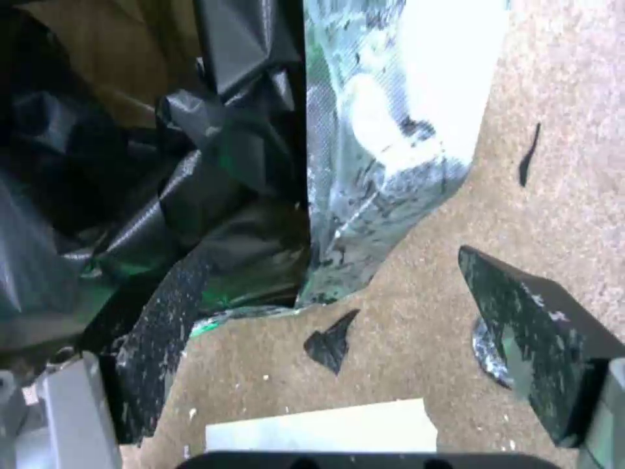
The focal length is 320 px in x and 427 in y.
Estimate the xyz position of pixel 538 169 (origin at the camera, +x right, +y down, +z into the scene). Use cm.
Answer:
(21.5, -4.7, 29.8)

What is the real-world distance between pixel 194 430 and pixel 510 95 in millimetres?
440

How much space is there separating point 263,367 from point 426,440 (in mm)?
174

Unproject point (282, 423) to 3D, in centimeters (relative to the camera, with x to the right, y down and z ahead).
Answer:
(-3.3, 15.0, 33.2)

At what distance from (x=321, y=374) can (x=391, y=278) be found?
0.10 meters

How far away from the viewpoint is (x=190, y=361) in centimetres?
38.6

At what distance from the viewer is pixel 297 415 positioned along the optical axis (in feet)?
1.08

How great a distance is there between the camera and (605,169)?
28.1 cm

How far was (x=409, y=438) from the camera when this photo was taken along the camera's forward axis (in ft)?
0.93

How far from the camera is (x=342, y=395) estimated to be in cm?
31.7

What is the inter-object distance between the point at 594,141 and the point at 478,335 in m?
0.17

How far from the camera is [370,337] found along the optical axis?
1.045 ft

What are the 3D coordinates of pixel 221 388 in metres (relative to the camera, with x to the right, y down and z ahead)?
(-0.107, 0.133, 0.363)

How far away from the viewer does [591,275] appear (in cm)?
26.8

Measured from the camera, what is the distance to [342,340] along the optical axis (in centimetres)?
32.7

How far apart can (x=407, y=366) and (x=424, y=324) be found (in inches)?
1.36

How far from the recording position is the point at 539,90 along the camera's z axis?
0.31 metres

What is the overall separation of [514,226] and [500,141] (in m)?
0.07
